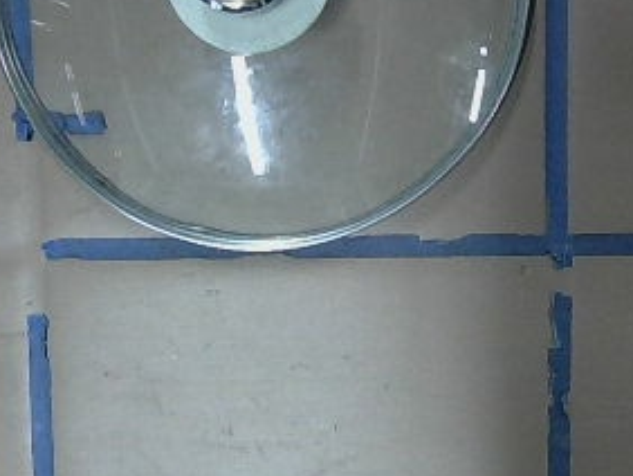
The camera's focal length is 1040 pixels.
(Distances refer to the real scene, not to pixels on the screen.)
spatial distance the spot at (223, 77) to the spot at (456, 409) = 18 cm
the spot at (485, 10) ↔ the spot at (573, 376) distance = 17 cm
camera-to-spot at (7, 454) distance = 49 cm
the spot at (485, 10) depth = 46 cm
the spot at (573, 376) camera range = 46 cm
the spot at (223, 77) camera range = 47 cm
